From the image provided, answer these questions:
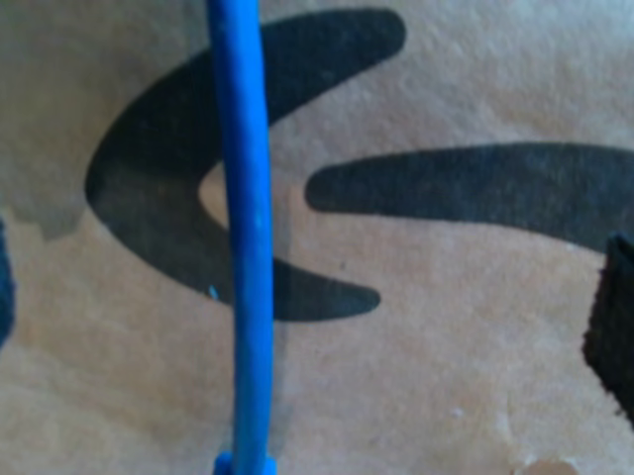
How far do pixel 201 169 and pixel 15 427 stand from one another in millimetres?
60

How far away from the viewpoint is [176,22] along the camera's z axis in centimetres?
8.4

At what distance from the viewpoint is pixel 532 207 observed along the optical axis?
10.0 centimetres

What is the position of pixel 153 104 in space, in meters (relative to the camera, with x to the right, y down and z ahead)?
(-0.025, -0.019, 0.088)

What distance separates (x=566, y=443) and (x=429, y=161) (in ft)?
0.23

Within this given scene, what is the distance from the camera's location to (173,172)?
93mm

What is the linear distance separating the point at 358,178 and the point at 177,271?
33 millimetres

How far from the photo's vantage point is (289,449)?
0.12 m

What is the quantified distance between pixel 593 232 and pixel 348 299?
0.04 metres

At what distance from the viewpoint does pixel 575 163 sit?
9.8 cm

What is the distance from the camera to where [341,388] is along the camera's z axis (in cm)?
11.3

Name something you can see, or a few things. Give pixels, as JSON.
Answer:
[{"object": "cable", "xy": [246, 238]}]

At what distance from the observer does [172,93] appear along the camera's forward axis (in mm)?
88

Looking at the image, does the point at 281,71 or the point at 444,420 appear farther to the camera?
the point at 444,420

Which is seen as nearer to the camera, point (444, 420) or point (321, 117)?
point (321, 117)

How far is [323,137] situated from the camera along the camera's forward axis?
0.09m

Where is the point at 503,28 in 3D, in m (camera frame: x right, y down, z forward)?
(0.026, -0.030, 0.088)
